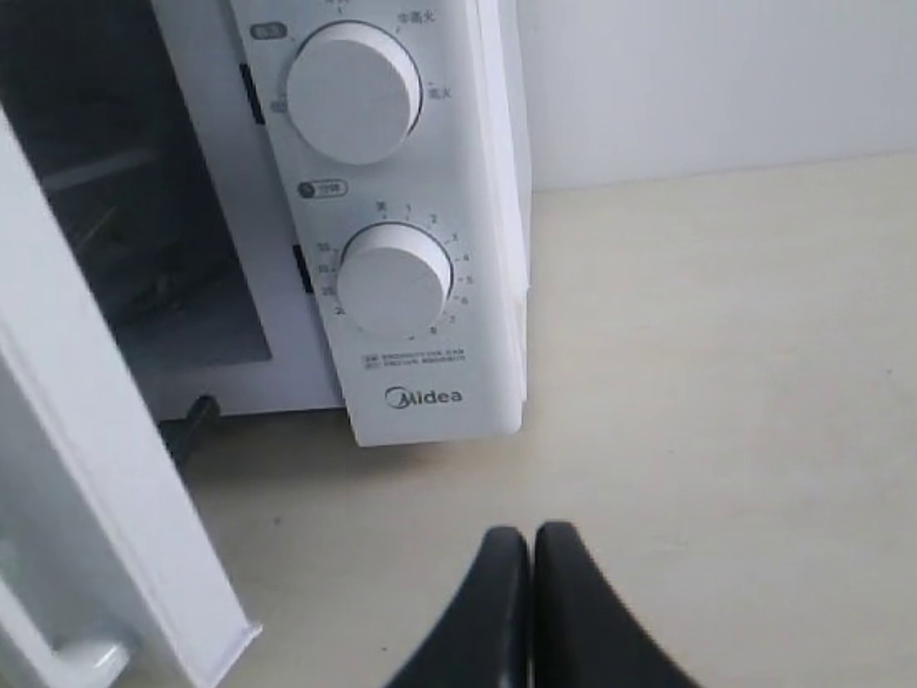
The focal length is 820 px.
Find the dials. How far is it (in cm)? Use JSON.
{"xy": [392, 280], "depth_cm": 31.9}
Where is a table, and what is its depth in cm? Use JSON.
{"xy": [764, 366], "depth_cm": 44.0}
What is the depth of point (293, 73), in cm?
27.6
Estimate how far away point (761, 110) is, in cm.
60.2
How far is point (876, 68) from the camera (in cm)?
58.6
